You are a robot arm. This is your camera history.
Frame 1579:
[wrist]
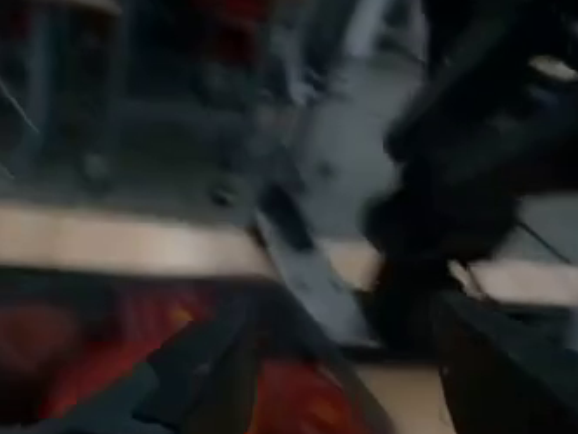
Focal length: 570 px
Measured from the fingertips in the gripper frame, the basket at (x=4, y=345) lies 12.5 cm left, 6.2 cm down and 8.8 cm forward.
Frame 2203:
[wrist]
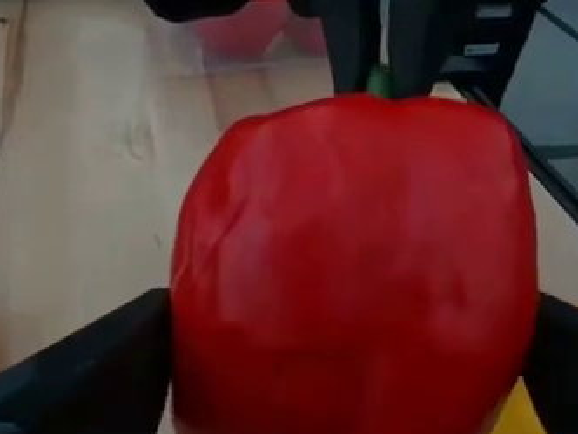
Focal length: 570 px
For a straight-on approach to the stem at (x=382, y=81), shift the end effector 0.8 cm right and 4.1 cm up.
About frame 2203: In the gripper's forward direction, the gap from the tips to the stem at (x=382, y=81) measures 3.7 cm.
